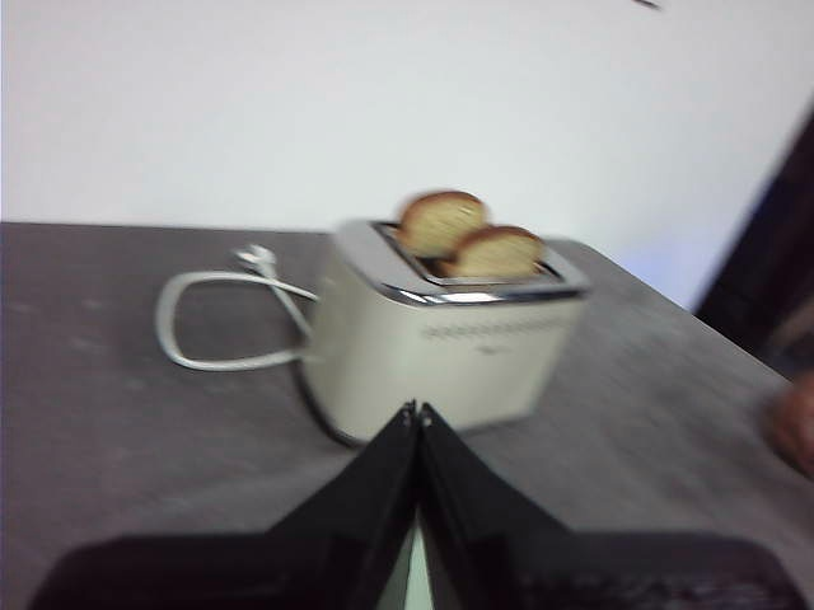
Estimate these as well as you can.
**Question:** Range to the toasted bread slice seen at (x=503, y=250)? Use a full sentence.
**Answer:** The toasted bread slice seen at (x=503, y=250) has a depth from the camera of 50.2 centimetres.

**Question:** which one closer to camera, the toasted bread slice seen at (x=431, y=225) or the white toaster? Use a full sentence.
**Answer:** Between the toasted bread slice seen at (x=431, y=225) and the white toaster, the one closer to the camera is the white toaster.

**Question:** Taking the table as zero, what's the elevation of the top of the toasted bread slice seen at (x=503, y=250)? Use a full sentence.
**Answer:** The top of the toasted bread slice seen at (x=503, y=250) is 22.5 centimetres above the table.

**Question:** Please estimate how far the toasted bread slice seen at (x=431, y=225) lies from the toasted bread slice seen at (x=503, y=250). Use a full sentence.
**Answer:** From the toasted bread slice seen at (x=431, y=225) to the toasted bread slice seen at (x=503, y=250) it is 8.0 centimetres.

